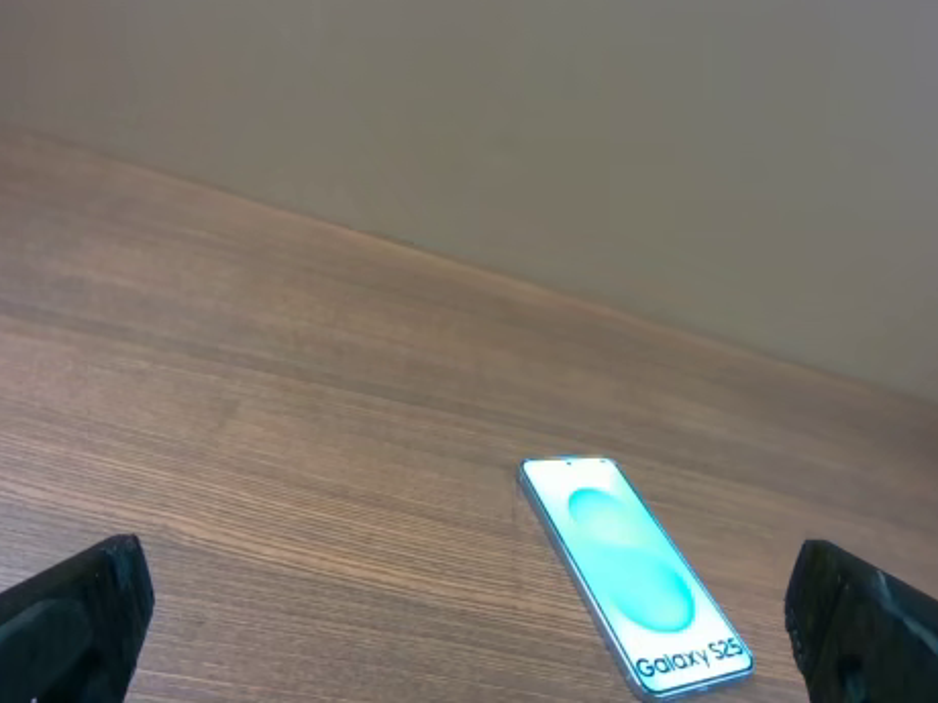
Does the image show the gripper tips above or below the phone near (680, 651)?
above
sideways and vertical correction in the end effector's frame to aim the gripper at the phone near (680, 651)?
9.5 cm to the right and 19.6 cm down
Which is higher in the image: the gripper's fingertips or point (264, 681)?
the gripper's fingertips
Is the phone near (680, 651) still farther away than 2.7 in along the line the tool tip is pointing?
yes
